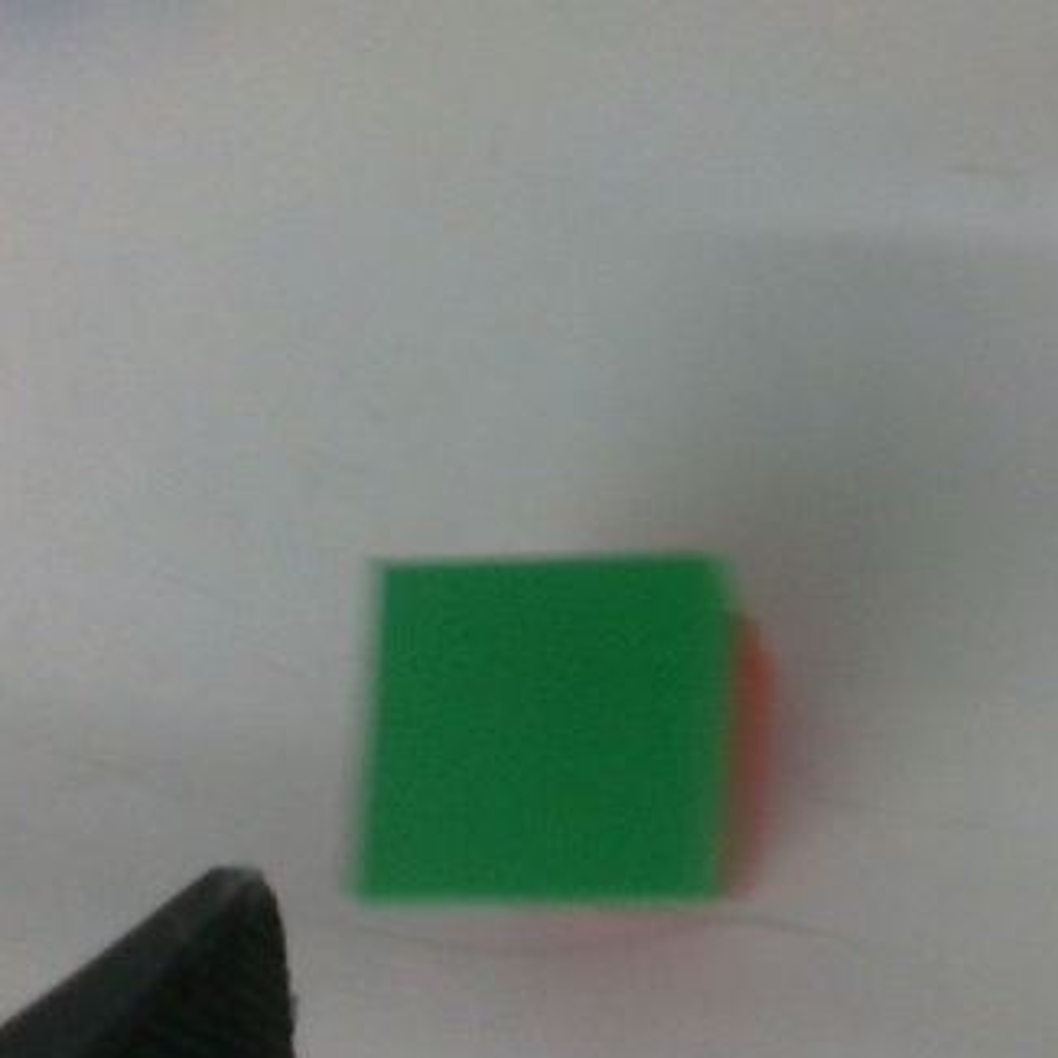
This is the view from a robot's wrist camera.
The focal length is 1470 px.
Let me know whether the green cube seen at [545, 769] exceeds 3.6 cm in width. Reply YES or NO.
YES.
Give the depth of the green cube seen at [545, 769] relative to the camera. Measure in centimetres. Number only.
20
